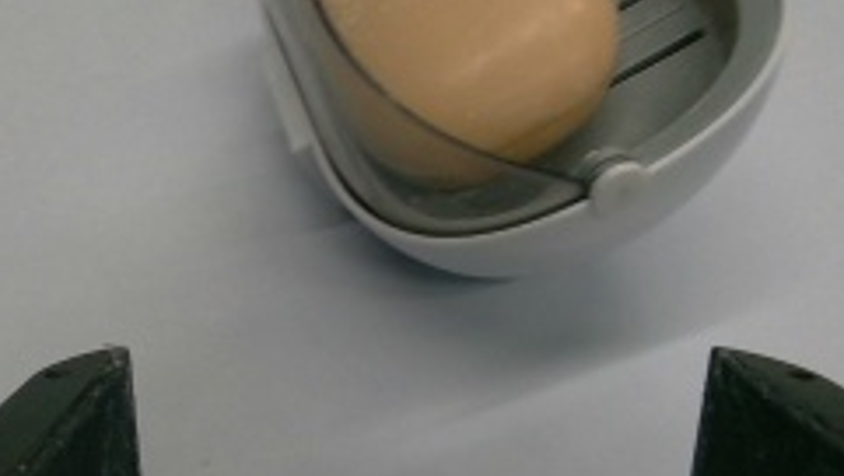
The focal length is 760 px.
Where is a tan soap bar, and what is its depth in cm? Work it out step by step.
Location: (467, 8)
Endpoints: (351, 56), (614, 56)
Apparent size = 614 − 351 = 263 px
Real size ≈ 5.0 cm
Distance from the camera = focal length × real size ÷ apparent size = 760 × 5.0 ÷ 263 = 14.4 cm
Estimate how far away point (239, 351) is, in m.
0.158
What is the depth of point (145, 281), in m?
0.168
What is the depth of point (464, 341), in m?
0.161
